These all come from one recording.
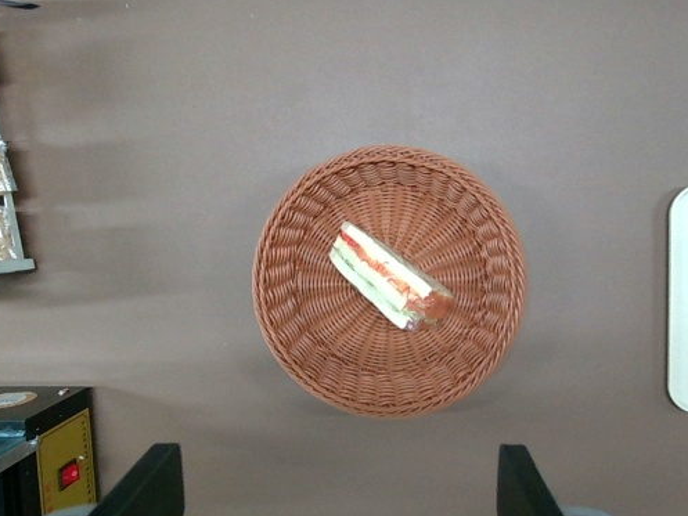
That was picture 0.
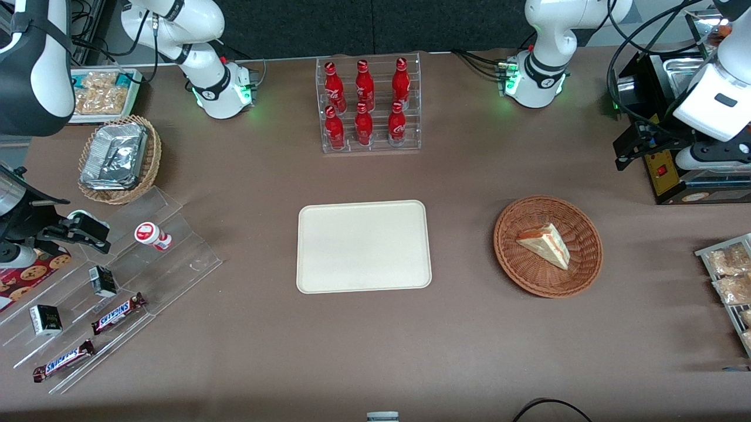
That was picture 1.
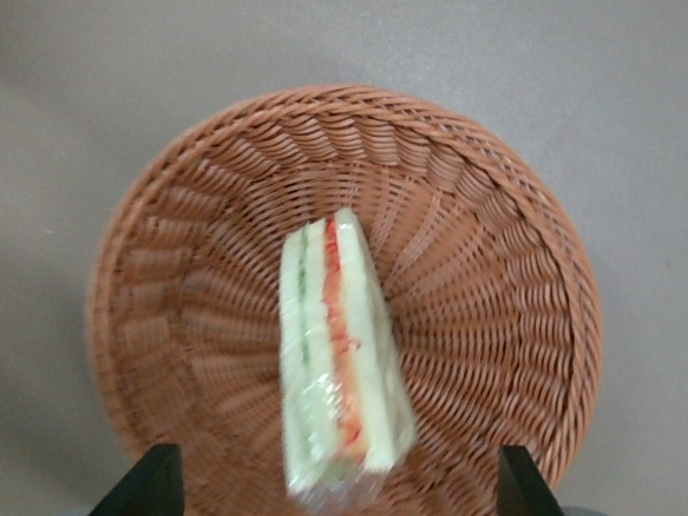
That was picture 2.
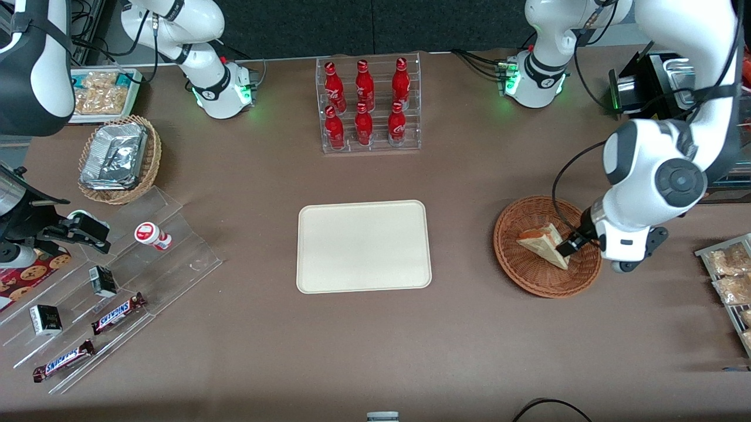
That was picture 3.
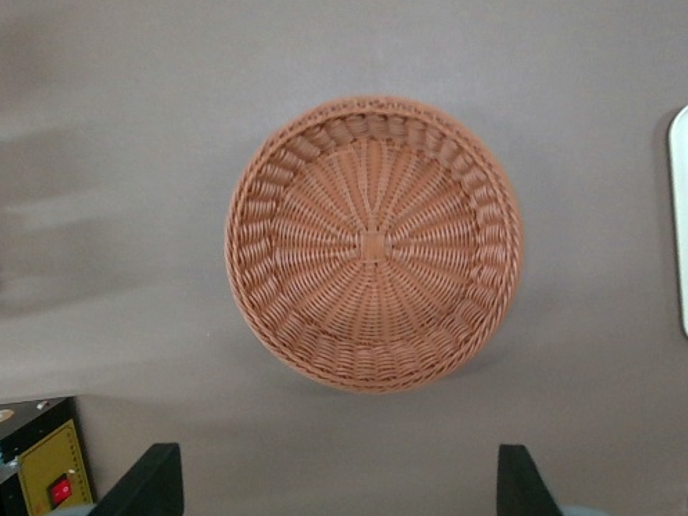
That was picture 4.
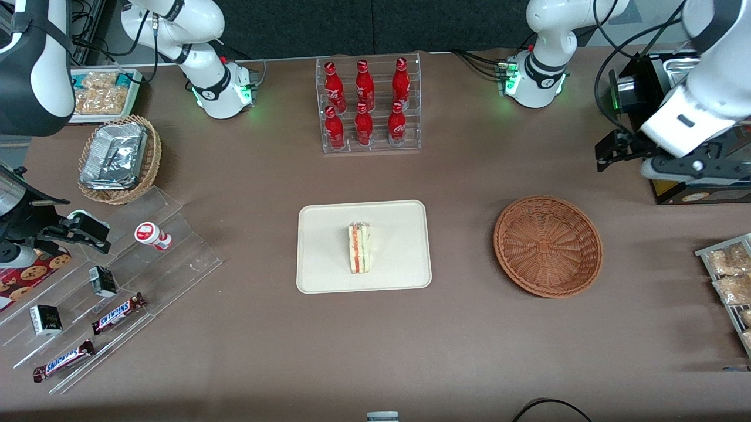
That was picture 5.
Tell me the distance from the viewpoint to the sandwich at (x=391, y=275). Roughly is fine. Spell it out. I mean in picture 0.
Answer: fifty-two centimetres
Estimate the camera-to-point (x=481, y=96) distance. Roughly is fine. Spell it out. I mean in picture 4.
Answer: fifty-six centimetres
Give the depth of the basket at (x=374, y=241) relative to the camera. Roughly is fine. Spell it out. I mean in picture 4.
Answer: fifty-seven centimetres
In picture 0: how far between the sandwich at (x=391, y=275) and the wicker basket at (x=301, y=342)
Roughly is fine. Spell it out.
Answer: fifteen centimetres
